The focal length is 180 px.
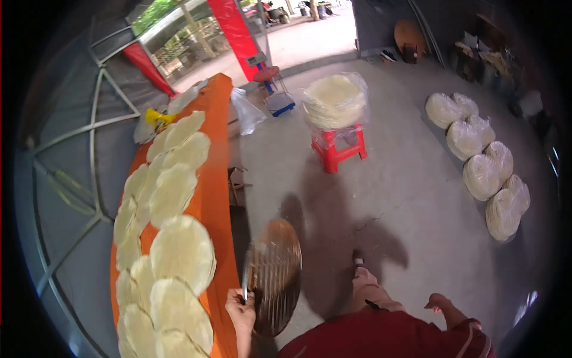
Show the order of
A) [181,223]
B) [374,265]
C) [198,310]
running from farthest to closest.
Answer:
1. [374,265]
2. [181,223]
3. [198,310]

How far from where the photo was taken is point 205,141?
0.888 metres

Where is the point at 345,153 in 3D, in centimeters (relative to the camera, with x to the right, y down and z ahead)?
(39.6, -20.0, 135.1)

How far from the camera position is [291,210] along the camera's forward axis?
130.4 centimetres

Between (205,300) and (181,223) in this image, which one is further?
(181,223)

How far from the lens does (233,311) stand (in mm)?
288

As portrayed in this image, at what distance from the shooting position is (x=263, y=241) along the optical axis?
0.458 meters

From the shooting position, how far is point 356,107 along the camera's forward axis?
0.981 meters

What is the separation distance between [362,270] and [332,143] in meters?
0.857

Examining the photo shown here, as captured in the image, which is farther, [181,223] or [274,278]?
[181,223]

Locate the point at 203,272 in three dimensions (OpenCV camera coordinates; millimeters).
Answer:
(-313, 327, 527)

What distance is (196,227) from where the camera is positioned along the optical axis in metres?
0.629

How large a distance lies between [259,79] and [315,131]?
36.88 inches

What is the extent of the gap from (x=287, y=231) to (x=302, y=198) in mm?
793

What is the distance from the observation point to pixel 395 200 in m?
1.174

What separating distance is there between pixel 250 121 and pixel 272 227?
164.6cm

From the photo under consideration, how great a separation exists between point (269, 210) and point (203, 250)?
83.3 centimetres

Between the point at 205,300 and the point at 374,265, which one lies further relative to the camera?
the point at 374,265

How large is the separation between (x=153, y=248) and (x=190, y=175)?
0.405 meters

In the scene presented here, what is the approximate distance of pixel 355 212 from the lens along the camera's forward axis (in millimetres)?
1212

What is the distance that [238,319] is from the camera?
276mm

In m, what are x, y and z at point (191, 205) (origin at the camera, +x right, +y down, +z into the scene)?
(-0.435, 0.111, 0.695)

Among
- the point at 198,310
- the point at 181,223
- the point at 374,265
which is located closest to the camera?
the point at 198,310
